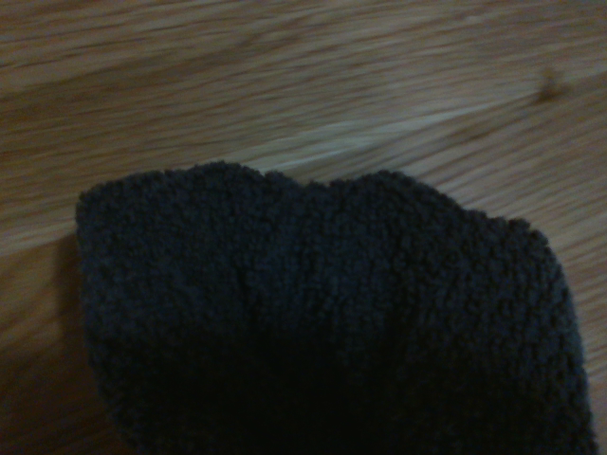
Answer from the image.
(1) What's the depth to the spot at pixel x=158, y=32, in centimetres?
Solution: Estimated at 20.5 cm.
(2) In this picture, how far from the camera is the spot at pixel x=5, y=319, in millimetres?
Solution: About 187 mm from the camera.
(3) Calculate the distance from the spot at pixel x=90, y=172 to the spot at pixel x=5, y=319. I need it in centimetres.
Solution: I'd say 5.5 cm.
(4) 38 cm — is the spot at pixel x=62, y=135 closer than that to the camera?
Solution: Yes.
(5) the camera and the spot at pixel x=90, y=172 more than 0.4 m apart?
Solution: No.
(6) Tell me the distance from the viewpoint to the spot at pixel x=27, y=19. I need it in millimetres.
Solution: Depth: 200 mm.
